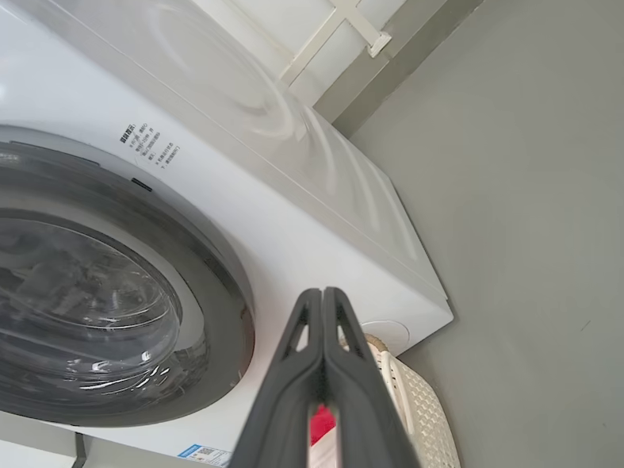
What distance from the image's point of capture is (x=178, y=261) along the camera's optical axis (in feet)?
1.297

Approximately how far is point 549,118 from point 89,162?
0.650m

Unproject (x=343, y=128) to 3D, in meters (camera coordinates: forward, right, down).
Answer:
(1.127, 0.091, -0.302)

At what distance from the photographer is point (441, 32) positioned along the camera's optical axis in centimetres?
101.4

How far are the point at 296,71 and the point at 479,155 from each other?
68.2cm

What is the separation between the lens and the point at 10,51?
1.002ft

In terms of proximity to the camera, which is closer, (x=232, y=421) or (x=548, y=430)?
(x=548, y=430)

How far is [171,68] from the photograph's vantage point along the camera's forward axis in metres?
0.419

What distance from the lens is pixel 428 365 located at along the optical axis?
22.09 inches

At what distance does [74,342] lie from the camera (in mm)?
553

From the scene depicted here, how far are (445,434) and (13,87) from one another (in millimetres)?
562

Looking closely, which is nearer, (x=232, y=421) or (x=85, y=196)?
(x=85, y=196)

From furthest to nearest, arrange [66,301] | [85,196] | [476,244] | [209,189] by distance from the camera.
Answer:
[476,244] → [66,301] → [209,189] → [85,196]

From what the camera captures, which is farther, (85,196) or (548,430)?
(548,430)

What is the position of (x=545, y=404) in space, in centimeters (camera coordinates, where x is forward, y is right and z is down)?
(41.9, 25.4, 18.5)

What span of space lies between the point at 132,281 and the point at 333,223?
257 millimetres

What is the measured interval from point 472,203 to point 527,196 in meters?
0.092

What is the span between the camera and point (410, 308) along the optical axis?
0.522m

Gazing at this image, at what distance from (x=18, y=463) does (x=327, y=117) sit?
1538 millimetres

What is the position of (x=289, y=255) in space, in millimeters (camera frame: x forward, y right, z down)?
(451, -26, 25)

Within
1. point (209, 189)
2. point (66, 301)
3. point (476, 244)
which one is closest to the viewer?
point (209, 189)

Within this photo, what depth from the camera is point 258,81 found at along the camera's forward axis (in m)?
0.622

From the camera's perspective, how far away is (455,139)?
780mm
